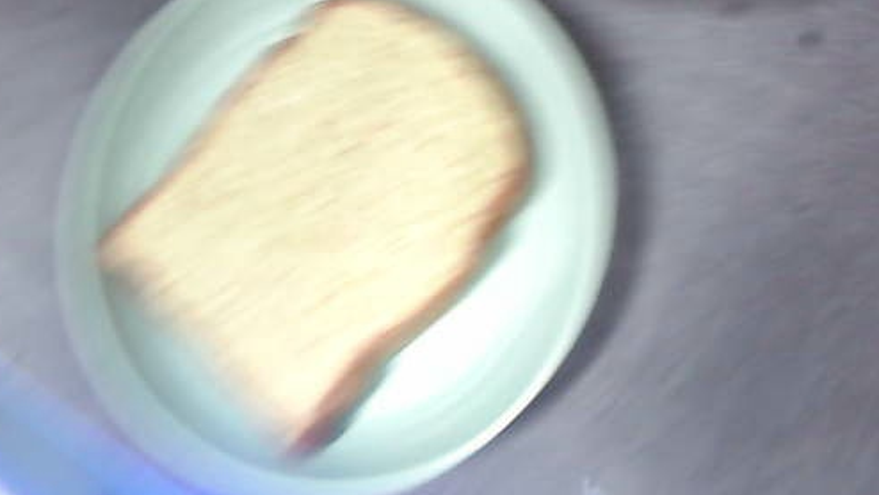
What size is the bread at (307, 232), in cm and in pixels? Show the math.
True size ~ 14.3 cm
Edge pixels: (201, 349), (473, 53)
Size in pixels = sqrt((473 - 201)**2 + (349 - 53)**2) = 402 px
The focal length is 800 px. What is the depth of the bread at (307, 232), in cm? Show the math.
Depth = focal length * true size / size in pixels = 800 * 14.3 / 402 = 28.5 cm
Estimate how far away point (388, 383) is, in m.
0.291
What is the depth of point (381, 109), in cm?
28.0
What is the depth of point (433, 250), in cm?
26.8
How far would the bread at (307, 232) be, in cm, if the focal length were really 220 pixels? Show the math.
Depth = focal length * true size / size in pixels = 220 * 14.3 / 402 = 7.8 cm
